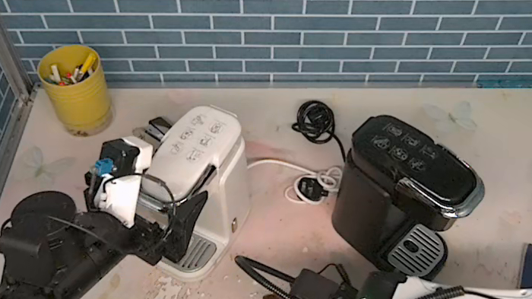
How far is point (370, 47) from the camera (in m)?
1.196
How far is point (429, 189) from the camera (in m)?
0.783
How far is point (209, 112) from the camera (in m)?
0.879
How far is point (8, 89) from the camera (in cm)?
123.0
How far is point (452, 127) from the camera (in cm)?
117.3
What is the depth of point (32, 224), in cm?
50.2
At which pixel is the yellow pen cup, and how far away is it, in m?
(74, 81), 1.039 m
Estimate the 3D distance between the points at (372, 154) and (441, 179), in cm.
10.5
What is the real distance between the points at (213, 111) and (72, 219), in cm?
39.8
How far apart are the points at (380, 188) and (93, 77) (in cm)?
56.7
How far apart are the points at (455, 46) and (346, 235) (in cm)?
48.8
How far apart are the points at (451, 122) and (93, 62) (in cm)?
74.0
